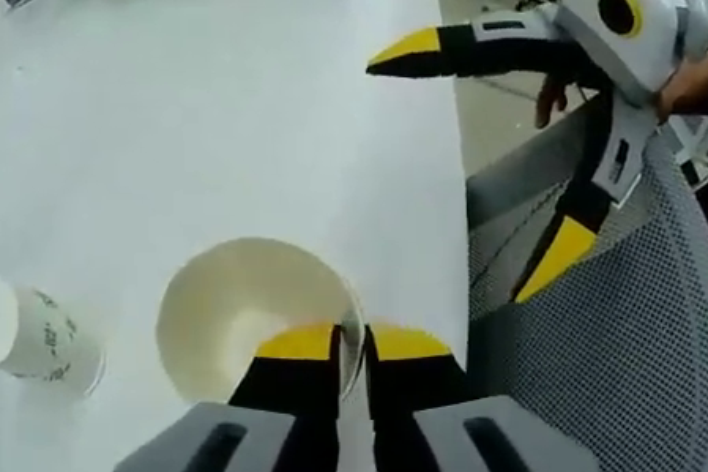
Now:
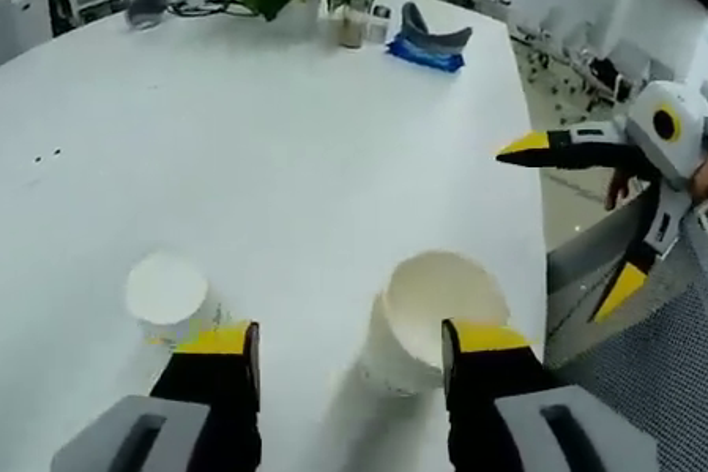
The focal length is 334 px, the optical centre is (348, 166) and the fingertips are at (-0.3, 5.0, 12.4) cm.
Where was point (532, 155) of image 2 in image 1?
[418, 63]
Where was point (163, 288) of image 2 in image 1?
out of view
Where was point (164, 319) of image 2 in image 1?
out of view
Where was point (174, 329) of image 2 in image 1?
[9, 364]
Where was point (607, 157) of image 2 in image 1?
[533, 58]
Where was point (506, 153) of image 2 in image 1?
[381, 62]
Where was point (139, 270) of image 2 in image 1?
out of view
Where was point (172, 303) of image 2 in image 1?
[1, 337]
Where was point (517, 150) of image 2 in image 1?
[396, 56]
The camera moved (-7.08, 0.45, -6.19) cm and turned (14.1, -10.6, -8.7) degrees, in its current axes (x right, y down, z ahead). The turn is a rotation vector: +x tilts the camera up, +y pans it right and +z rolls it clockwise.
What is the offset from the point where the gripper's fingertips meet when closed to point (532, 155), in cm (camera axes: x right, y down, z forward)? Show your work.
Same point in image 1: (418, 63)
Lens distortion: too large to triangulate
Estimated depth ≈ 25.3 cm
Right of the camera ≈ 15.6 cm
Down from the camera ≈ -0.9 cm
Offset = (right, down, depth) - fingertips = (15.6, -0.9, 25.3) - (-0.3, 5.0, 12.4) = (15.9, -5.9, 12.9) cm
Would the fingertips close on that exact spot? no
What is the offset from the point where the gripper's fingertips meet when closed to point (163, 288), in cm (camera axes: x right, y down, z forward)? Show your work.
Same point in image 1: out of view, so can't triangulate
Estimated depth ≈ 15.8 cm
Right of the camera ≈ -10.5 cm
Down from the camera ≈ 6.8 cm
Offset = (right, down, depth) - fingertips = (-10.5, 6.8, 15.8) - (-0.3, 5.0, 12.4) = (-10.2, 1.8, 3.4) cm
Would the fingertips close on that exact spot? no
